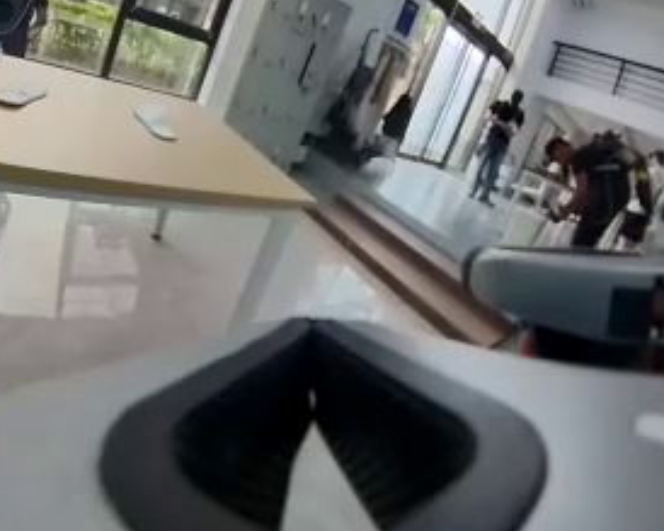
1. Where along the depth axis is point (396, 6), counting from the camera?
3432 millimeters
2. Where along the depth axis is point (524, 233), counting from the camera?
3019 millimeters
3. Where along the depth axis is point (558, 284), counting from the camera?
141 millimeters
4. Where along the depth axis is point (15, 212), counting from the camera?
1335 millimeters
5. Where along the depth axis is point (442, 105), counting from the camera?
5332 millimeters
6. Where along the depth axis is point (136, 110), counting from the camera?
987 millimeters
